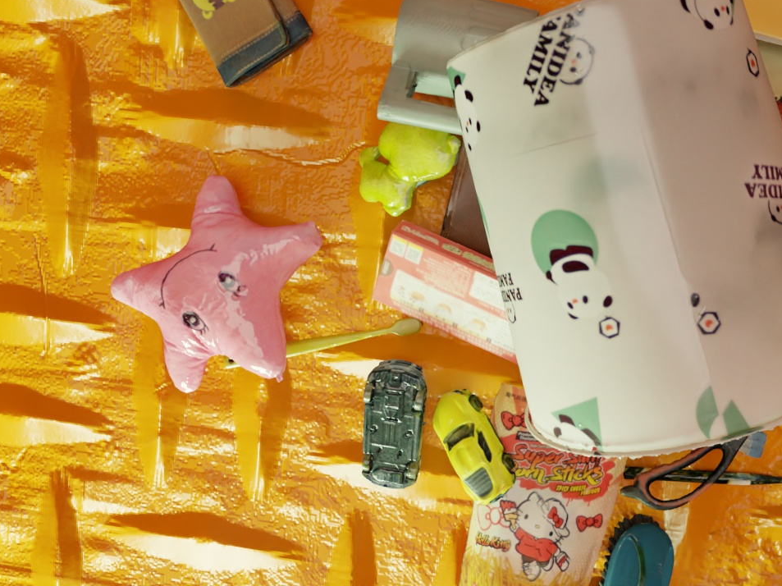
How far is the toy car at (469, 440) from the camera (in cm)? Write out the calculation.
Edges: (445, 393), (499, 497)
Physical span parallel to the image plane ≈ 10.1 cm
Span in pixels = √((499 - 445)² + (497 - 393)²) = 117 px
Focal length ≈ 750 px
Distance from the camera = focal length × physical span / span in pixels = 750 × 10.1 / 117 = 64.7 cm
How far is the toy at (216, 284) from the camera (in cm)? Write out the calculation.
Edges: (316, 225), (172, 382)
Physical span parallel to the image plane ≈ 18.5 cm
Span in pixels = √((316 - 172)² + (382 - 225)²) = 213 px
Distance from the camera = focal length × physical span / span in pixels = 750 × 18.5 / 213 = 65.1 cm
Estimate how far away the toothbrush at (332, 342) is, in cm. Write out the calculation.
Edges: (225, 361), (422, 323)
Physical span parallel to the image plane ≈ 18.2 cm
Span in pixels = √((422 - 225)² + (361 - 323)²) = 201 px
Distance from the camera = focal length × physical span / span in pixels = 750 × 18.2 / 201 = 67.9 cm
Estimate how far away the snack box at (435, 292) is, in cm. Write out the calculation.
Edges: (374, 286), (514, 351)
Physical span parallel to the image plane ≈ 13.2 cm
Span in pixels = √((514 - 374)² + (351 - 286)²) = 154 px
Distance from the camera = focal length × physical span / span in pixels = 750 × 13.2 / 154 = 64.3 cm
